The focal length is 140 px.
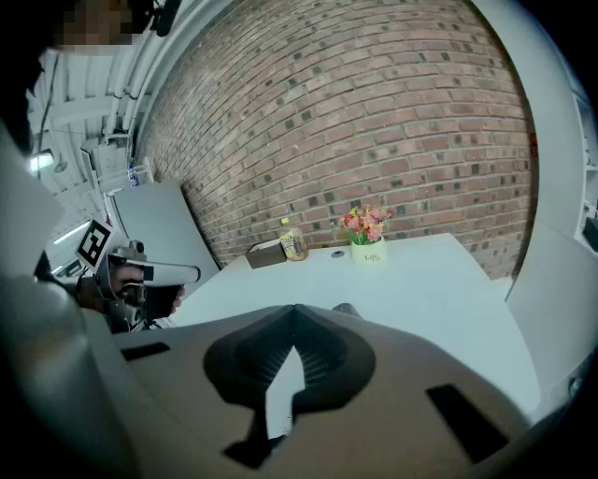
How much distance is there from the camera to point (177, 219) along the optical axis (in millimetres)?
869

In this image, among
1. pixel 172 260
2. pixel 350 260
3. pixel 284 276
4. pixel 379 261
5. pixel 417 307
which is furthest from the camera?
pixel 172 260

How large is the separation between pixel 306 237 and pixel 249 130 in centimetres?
62.1

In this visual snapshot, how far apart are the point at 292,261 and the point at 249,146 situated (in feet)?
2.046

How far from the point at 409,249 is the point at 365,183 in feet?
0.998

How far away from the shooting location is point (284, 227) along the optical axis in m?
0.637

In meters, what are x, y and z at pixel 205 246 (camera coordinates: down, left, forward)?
(0.083, 0.762, 1.035)

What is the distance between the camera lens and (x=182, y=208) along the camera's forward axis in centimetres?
90.8

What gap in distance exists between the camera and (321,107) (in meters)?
0.440

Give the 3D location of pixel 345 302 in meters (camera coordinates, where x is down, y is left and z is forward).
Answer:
(0.177, -0.126, 0.347)

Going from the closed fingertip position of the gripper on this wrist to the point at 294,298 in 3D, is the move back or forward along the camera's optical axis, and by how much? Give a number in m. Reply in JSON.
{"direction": "forward", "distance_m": 0.324}

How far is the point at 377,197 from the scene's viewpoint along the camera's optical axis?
51.9cm

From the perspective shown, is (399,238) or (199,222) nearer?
(399,238)

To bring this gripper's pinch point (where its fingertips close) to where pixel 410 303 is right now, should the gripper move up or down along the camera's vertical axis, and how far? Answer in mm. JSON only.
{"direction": "down", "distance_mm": 107}

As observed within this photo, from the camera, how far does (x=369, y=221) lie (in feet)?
1.248

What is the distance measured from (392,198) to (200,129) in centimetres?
117.8

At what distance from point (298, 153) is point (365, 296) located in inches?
23.37

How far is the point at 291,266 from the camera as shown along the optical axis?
635 mm

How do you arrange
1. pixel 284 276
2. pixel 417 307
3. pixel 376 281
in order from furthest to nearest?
pixel 284 276 > pixel 376 281 > pixel 417 307

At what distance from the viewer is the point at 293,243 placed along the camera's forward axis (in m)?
0.612

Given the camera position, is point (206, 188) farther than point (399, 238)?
Yes

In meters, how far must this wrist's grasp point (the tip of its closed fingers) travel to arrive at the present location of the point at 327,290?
0.348

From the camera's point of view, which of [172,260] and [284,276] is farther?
[172,260]

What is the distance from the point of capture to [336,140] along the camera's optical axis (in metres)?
0.484

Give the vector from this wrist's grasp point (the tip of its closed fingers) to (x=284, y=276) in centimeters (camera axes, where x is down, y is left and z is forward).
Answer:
(11.5, 5.0, 46.9)

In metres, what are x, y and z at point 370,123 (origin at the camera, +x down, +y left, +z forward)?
(-0.421, -0.269, 0.407)

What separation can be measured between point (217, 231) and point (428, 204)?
1.315 meters
